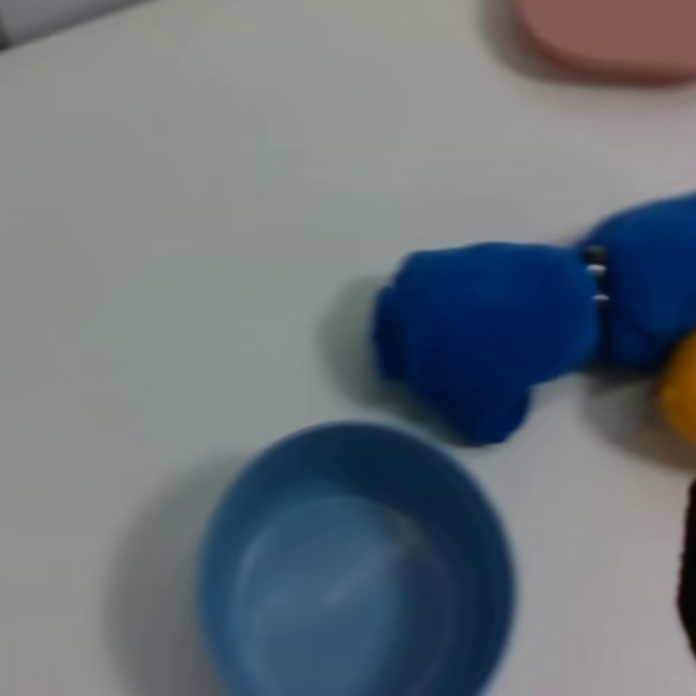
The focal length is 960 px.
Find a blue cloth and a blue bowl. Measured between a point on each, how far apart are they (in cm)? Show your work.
Blue cloth: pixel (484, 322), depth ≈ 38.3 cm
Blue bowl: pixel (357, 576), depth ≈ 38.4 cm
Offset in the image plane ≈ 11.3 cm
Depth offset = 38.4 - 38.3 = 0.1 cm
Straight-line distance = √(offset in the image plane² + depth offset²) = √(11.3² + 0.1²) = 11.3 cm
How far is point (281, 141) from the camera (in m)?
0.502
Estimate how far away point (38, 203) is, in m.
0.485
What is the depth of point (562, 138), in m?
0.508
